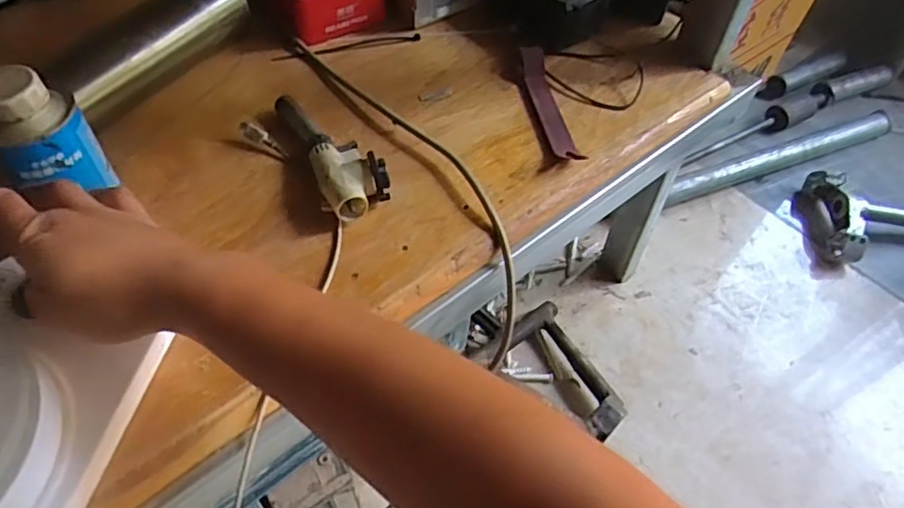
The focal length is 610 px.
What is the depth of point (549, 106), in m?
0.535
